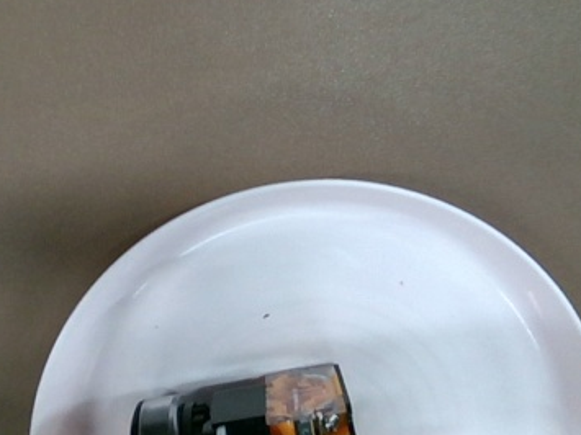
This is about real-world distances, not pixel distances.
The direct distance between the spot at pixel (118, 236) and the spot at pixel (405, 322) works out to 9.9 cm.
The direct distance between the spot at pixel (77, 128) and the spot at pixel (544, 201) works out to 15.3 cm.
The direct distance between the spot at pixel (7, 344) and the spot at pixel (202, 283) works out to 7.1 cm.
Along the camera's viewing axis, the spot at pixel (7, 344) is 20.7 cm out.
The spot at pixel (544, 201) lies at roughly 21.4 cm from the camera.
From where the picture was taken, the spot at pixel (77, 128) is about 20.0 cm away.
